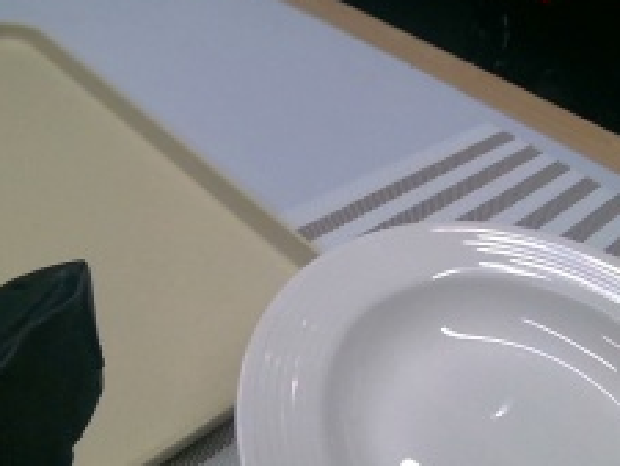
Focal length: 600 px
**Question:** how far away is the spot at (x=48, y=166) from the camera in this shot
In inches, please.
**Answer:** 13 in

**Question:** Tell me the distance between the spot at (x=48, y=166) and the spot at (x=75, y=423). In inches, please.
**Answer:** 11 in

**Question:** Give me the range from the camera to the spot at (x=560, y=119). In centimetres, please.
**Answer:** 50 cm

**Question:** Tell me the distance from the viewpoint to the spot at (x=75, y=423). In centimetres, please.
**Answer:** 8 cm

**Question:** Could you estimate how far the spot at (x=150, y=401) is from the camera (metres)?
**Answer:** 0.23 m

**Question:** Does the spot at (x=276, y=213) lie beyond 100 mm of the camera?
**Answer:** Yep

